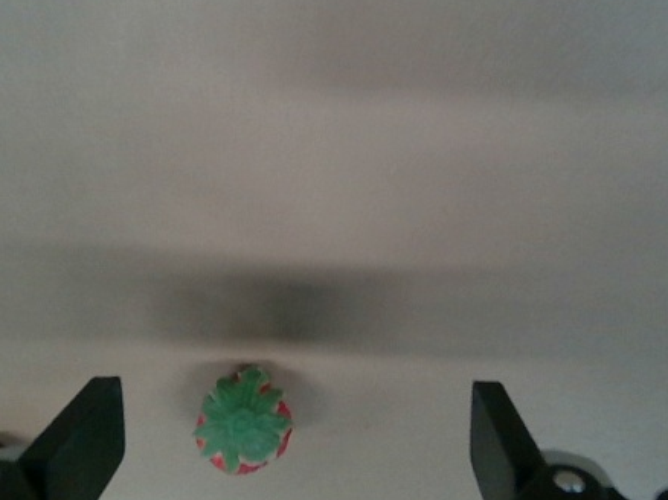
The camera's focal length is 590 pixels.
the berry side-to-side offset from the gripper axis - 0.02 metres to the left.
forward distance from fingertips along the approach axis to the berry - 0.03 metres.
